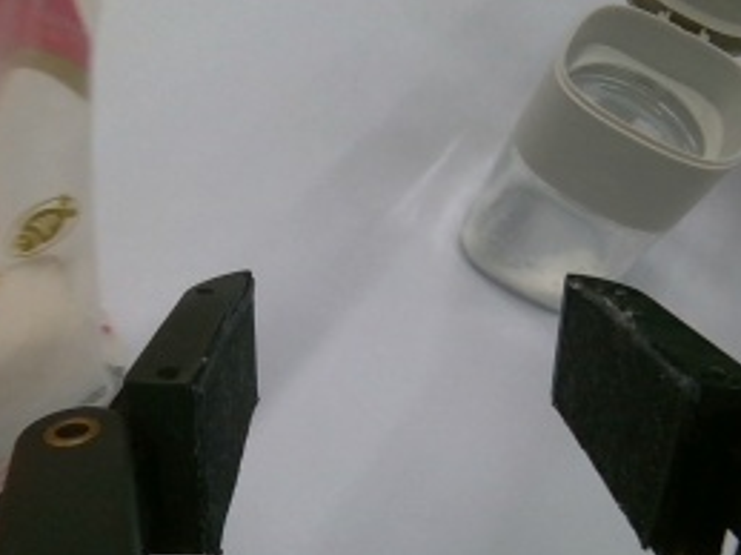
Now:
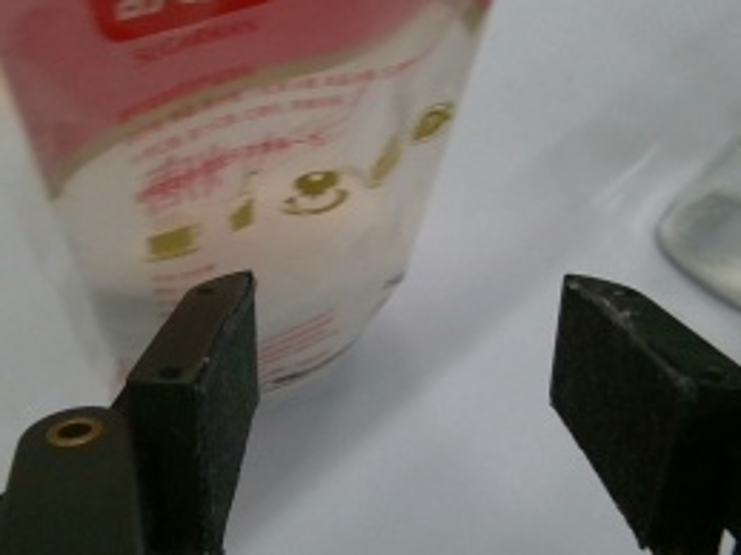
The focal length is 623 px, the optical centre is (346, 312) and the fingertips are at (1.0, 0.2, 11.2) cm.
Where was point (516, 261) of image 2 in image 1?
[321, 281]
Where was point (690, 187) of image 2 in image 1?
[486, 187]
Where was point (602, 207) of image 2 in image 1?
[402, 217]
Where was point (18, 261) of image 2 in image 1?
out of view
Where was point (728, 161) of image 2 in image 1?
[508, 162]
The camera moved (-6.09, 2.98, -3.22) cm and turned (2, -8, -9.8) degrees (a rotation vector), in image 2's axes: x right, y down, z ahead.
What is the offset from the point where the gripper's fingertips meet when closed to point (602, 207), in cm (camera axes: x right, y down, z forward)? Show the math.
Match in image 1: (402, 217)
Lens distortion: small
Without the rotation = (402, 217) rotated by (-2, 8, 9.8) degrees = (504, 256)
Shift in x = 504 - 602 = -98 px
Pixels from centre = 504 - 346 = 158 px
Depth = (focal length * move right - pixels from centre * move ahead) / shift = (623 * (-6.09) - 158 * (-3.22)) / (-98) = (-3794.07 - (-508.76)) / (-98) = -3285.31 / (-98) = 33.5 cm
Right of the camera = (x - centre x) * depth / focal length = (602 - 346) * 33.5 / 623 = 13.8 cm
Down from the camera = (y - centre y) * depth / focal length = (207 - 312) * 33.5 / 623 = -5.6 cm
From the fingertips = (right, down, depth) - fingertips = (13.8, -5.6, 33.5) - (1.0, 0.2, 11.2) = (12.8, -5.8, 22.3) cm
Between the fingers? no
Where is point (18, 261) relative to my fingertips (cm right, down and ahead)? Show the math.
Match in image 1: out of view, so can't triangulate
Depth by eye ~ 25.6 cm
Right of the camera = (x - centre x) * depth / focal length = (18 - 346) * 25.6 / 623 = -13.5 cm
Down from the camera = (y - centre y) * depth / focal length = (261 - 312) * 25.6 / 623 = -2.1 cm
From the fingertips = (right, down, depth) - fingertips = (-13.5, -2.1, 25.6) - (1.0, 0.2, 11.2) = (-14.5, -2.3, 14.4) cm
Between the fingers? no
